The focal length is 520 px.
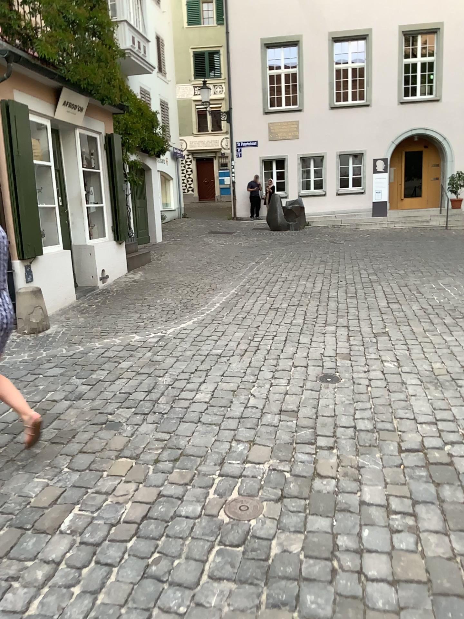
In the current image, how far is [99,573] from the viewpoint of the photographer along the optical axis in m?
2.10

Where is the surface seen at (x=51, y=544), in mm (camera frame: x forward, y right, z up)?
(2279, -804, -1043)

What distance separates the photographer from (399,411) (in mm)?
3455

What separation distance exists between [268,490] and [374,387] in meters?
1.54

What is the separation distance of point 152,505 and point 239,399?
1.33m

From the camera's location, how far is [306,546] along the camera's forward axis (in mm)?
2217

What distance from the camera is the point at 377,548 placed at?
2188 millimetres

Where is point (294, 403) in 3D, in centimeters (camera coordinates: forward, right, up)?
(364, 44, -68)

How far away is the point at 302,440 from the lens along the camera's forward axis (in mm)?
3139

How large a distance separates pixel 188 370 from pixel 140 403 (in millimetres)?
705

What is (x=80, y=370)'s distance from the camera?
4.40 m

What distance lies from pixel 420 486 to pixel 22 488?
2.06 metres

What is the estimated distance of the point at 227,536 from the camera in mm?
2301

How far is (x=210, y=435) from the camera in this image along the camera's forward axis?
3234 millimetres

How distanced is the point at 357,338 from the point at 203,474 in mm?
2614

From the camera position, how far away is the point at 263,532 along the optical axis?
2.33 m

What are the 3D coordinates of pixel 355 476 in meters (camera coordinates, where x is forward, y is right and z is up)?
(2.73, 0.65, -0.89)
